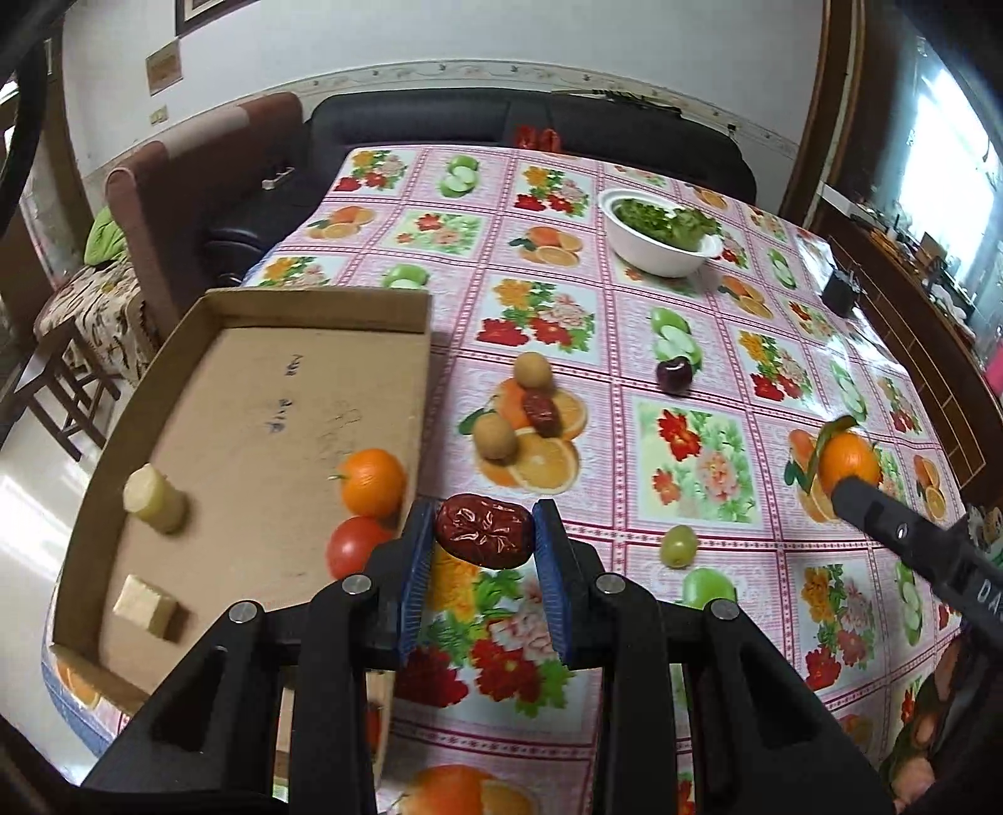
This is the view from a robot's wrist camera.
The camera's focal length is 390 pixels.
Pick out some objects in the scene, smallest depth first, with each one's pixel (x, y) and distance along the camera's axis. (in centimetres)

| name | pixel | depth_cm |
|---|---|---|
| red tomato | [348, 550] | 15.8 |
| orange fruit | [373, 481] | 17.8 |
| orange fruit | [541, 465] | 22.9 |
| cardboard box | [250, 407] | 23.2 |
| orange fruit | [572, 412] | 25.6 |
| orange fruit | [508, 397] | 26.1 |
| white bowl | [649, 255] | 34.1 |
| green leafy vegetable | [684, 229] | 34.3 |
| orange fruit | [551, 255] | 38.0 |
| orange fruit | [336, 231] | 39.2 |
| orange fruit | [543, 236] | 40.6 |
| black leather sofa | [646, 137] | 108.9 |

